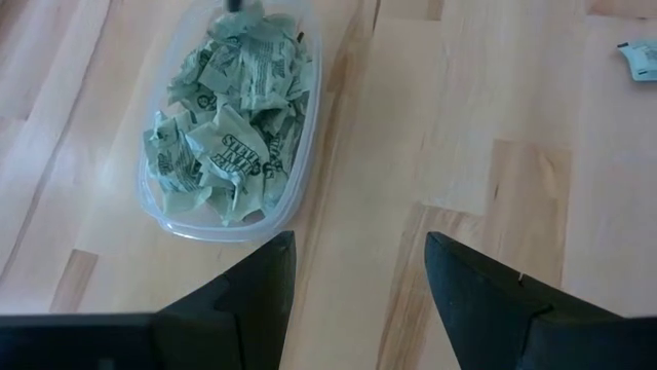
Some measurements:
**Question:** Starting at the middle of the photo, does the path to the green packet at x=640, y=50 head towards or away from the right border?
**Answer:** towards

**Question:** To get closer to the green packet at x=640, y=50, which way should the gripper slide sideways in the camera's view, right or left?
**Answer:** right

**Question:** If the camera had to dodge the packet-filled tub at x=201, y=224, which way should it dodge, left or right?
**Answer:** right

